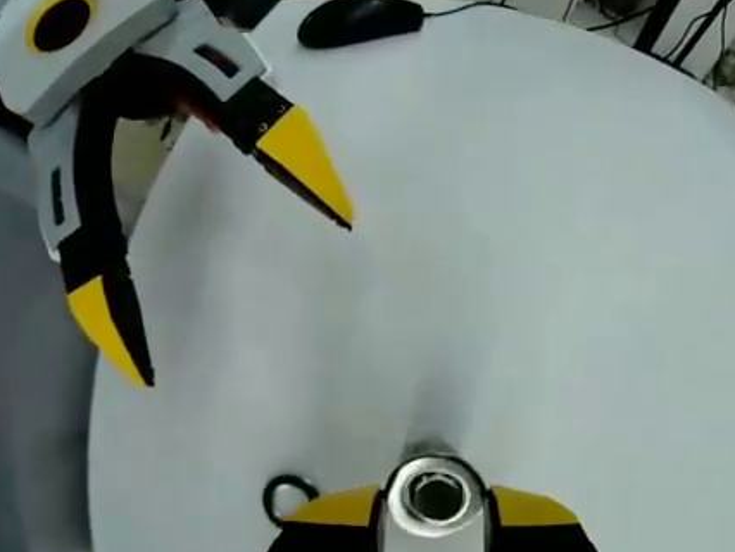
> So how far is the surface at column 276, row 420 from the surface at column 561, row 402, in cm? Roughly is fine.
roughly 16 cm
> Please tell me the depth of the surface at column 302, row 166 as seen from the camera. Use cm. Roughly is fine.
Estimated at 12 cm.
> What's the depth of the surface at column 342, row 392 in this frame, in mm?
185 mm.
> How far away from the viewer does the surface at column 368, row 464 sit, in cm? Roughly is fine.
Around 17 cm.
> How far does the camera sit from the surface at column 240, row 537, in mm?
I'd estimate 164 mm.
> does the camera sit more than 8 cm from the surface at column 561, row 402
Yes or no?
Yes
